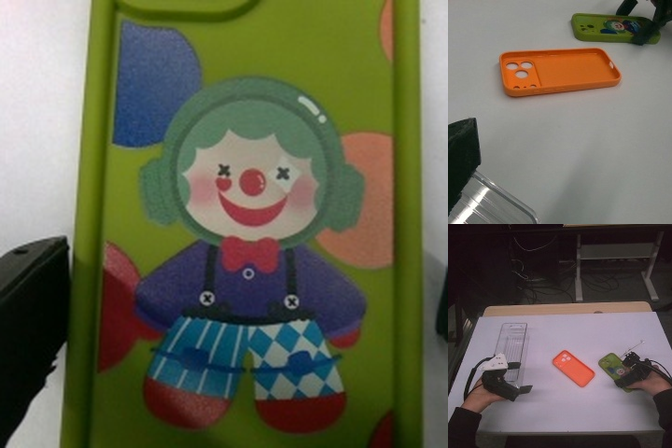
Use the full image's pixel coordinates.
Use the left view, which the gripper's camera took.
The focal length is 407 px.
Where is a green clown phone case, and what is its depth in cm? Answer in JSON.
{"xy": [249, 232], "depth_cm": 8.6}
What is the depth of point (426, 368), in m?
0.092
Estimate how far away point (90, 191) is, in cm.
8.8
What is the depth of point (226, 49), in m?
0.090
